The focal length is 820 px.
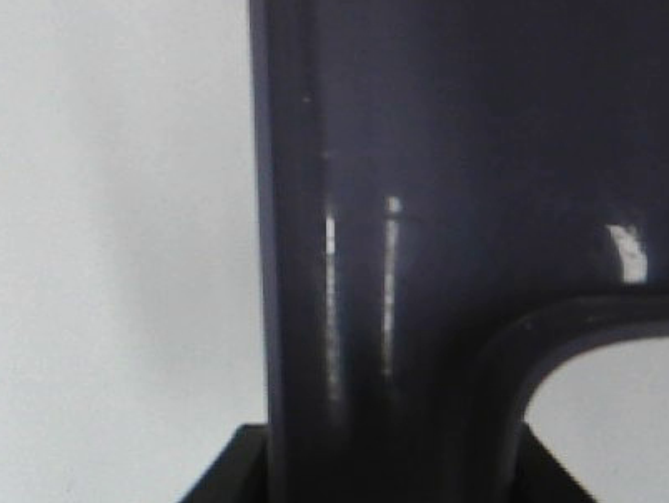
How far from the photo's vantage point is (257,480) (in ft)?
0.328

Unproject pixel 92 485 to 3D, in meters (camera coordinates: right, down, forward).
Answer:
(-0.055, 0.053, 0.189)

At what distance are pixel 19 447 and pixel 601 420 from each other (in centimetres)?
12.9

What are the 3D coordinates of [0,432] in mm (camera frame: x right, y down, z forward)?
(-75, 41, 191)

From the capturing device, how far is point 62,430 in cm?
18.8

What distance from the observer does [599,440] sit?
6.48 inches

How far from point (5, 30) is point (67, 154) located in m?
0.027

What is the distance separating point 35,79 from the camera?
0.173 m

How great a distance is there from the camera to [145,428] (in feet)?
0.603

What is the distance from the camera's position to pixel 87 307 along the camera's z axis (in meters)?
0.181

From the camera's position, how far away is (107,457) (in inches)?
7.36

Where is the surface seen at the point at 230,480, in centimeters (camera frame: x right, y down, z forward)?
(-1.2, 2.7, 9.9)

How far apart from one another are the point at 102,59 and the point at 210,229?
1.57 inches

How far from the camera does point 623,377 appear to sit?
161mm

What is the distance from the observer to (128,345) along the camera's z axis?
0.593ft

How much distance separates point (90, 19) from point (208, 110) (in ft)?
0.096

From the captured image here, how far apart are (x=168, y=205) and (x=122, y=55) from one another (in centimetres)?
3.1

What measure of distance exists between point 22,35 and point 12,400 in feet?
0.260
